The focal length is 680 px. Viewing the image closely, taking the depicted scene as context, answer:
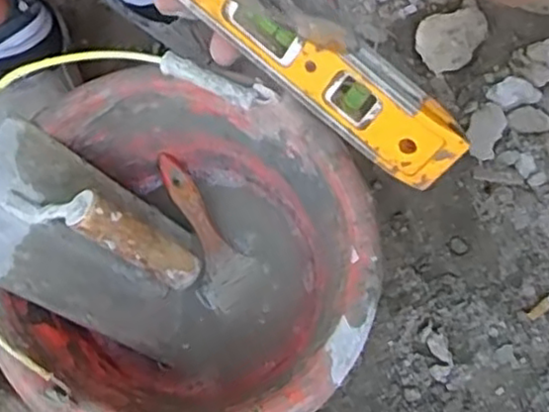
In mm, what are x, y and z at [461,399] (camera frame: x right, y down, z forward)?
(181, 187, 656)

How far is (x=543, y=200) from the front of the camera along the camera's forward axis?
69.8 centimetres

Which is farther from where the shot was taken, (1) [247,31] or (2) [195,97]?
(2) [195,97]

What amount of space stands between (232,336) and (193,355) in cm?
3.9

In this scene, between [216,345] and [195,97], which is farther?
[216,345]

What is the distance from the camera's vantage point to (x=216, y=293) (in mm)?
617

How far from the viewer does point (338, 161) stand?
0.511 meters

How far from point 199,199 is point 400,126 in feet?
1.064

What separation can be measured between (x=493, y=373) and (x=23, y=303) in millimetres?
437

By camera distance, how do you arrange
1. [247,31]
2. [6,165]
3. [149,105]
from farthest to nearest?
[149,105] > [6,165] > [247,31]

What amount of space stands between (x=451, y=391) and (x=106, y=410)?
0.348 metres

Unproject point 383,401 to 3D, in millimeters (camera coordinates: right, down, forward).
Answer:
(105, 188, 654)

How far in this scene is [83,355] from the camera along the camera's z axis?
21.58 inches

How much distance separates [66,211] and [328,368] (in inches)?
8.38

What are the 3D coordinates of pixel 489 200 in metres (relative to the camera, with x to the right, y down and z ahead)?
(0.219, -0.006, 0.692)

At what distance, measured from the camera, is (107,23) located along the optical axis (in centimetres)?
76.6

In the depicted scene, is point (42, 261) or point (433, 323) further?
point (433, 323)

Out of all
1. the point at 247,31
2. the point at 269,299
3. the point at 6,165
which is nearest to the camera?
the point at 247,31

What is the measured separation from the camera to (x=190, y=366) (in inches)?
23.84

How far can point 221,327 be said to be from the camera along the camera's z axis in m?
0.617

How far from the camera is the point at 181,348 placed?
0.610 meters

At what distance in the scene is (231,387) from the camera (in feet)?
1.953

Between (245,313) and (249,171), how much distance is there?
5.06 inches
